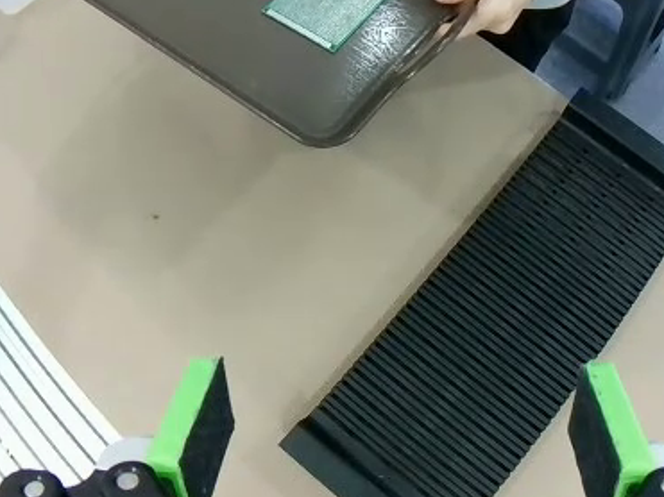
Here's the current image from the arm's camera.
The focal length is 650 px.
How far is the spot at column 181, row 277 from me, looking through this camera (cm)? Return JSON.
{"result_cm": 66.2}
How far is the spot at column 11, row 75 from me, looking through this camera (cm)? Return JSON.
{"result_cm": 76.1}
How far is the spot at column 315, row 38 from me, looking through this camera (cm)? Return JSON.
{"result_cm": 54.0}
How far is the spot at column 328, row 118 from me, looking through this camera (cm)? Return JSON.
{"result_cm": 50.8}
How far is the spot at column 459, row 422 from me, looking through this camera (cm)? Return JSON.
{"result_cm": 58.2}
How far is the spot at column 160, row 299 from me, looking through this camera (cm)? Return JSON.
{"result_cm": 65.7}
